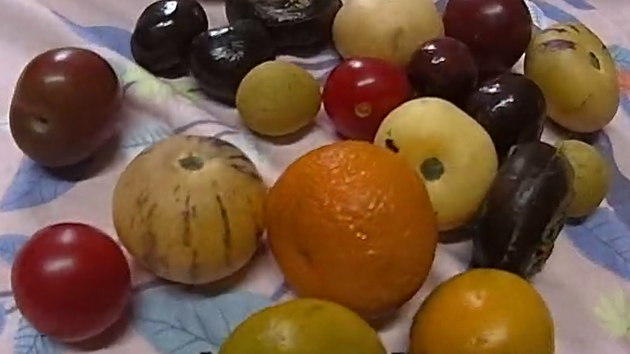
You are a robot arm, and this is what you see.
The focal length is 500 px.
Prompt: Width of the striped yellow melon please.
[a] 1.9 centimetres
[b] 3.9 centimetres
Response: b

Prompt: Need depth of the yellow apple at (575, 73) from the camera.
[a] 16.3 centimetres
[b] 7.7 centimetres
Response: a

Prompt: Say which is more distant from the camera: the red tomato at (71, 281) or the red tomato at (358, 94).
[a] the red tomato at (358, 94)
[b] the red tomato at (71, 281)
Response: a

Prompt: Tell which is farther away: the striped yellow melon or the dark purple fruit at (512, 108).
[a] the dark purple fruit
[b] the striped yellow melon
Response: a

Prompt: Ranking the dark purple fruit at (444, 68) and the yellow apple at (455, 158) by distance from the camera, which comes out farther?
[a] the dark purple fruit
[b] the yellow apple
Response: a

